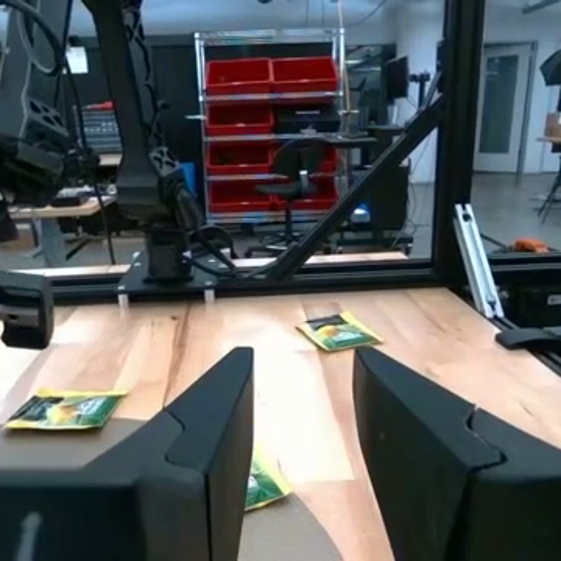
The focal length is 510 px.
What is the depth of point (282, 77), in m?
3.848
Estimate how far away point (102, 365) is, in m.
0.475
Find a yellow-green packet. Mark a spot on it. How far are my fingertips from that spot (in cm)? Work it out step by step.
Where the fingertips would meet: at (306, 373), depth ≈ 11.0 cm
Yellow-green packet: at (56, 410), depth ≈ 38.8 cm
Ahead = object depth − fingertip depth = 38.8 − 11.0 = 27.8 cm
Right of the fingertips ≈ -16.7 cm
Down from the fingertips ≈ 7.8 cm
Total distance = √(ahead² + right² + down²) = √(27.8² + (-16.7)² + 7.8²) = 33.4 cm
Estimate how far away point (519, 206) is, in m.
4.259
